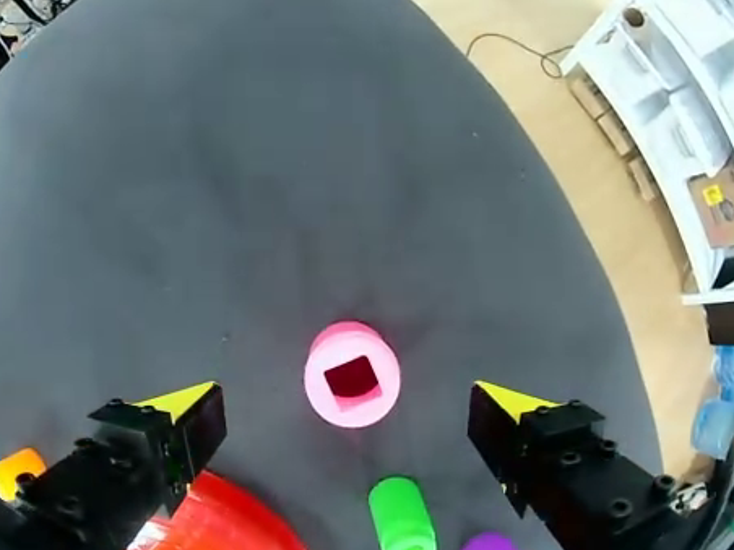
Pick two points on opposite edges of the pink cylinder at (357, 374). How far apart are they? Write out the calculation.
Actual size ≈ 3.4 cm
Opposite edges: (304, 374), (400, 374)
Size in the image = 400 - 304 = 96 px
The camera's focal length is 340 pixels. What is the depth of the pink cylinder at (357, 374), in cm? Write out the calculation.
Depth = focal length · actual size / size in the image = 340 · 3.4 / 96 = 12.0 cm
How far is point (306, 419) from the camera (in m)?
0.164
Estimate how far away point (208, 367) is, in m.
0.164
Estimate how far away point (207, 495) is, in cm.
14.0
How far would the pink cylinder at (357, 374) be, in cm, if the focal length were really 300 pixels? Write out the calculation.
Depth = focal length · actual size / size in the image = 300 · 3.4 / 96 = 10.6 cm
